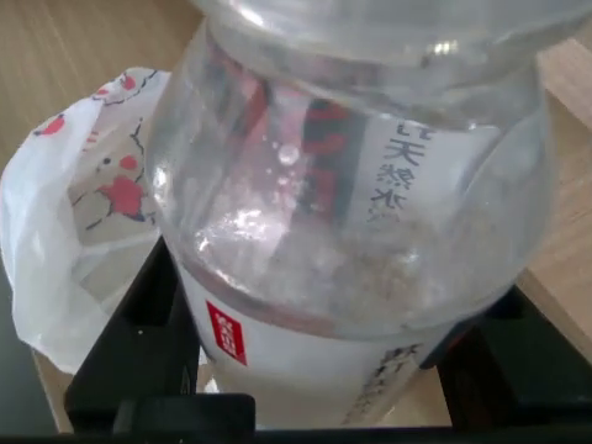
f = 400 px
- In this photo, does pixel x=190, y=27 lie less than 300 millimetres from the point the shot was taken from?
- nope
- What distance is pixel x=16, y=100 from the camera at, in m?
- approx. 0.426 metres
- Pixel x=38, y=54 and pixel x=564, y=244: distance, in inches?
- approx. 24.5 inches
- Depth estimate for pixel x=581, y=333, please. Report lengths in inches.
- approx. 17.1 inches
